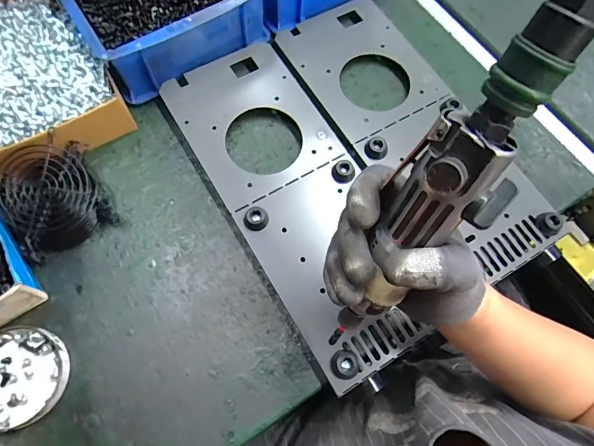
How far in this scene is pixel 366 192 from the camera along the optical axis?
0.754 feet

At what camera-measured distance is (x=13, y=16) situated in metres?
0.442

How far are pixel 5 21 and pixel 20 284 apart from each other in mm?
308

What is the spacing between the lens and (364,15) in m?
0.515

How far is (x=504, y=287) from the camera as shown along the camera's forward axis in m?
0.653

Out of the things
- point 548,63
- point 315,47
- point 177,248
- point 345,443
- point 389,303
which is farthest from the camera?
point 315,47

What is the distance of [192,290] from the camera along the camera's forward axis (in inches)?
15.41

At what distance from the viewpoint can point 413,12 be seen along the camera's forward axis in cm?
54.0

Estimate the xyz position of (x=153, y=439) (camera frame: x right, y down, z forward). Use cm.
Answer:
(-12.8, 19.3, 34.7)

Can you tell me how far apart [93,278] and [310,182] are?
0.244 m

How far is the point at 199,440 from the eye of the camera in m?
0.348

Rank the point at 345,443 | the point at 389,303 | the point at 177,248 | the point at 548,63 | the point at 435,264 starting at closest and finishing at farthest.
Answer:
1. the point at 548,63
2. the point at 435,264
3. the point at 389,303
4. the point at 345,443
5. the point at 177,248

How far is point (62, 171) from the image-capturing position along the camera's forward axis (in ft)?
1.291

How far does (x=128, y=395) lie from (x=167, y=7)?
442mm

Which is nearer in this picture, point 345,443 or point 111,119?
point 345,443

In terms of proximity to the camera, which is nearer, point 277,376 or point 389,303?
point 389,303

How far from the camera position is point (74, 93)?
1.323ft

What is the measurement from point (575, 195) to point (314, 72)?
0.339 meters

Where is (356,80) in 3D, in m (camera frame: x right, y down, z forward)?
(0.076, -0.181, 0.495)

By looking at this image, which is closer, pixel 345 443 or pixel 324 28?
pixel 345 443

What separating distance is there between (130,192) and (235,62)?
20.2 cm

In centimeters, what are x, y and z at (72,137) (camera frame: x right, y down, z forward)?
(-23.1, -8.8, 40.3)

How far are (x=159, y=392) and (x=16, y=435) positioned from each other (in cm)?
12.3
